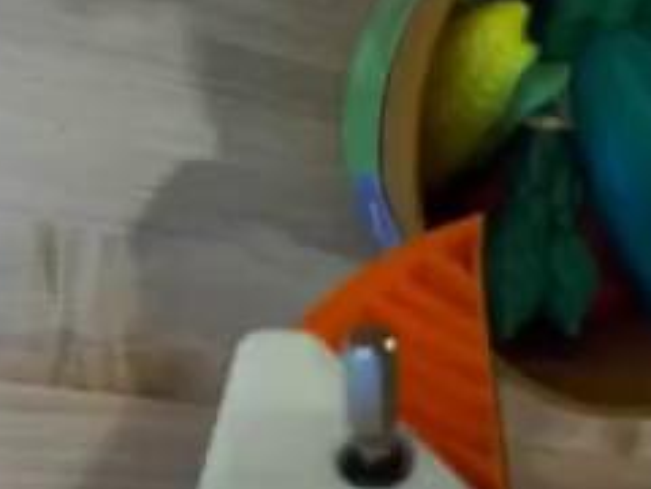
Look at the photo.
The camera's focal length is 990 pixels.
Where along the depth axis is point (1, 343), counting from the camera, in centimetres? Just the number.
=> 28.9
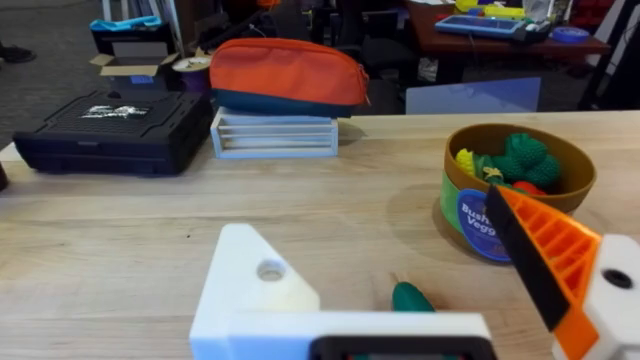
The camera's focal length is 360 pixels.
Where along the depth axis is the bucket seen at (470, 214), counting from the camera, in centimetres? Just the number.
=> 35.6
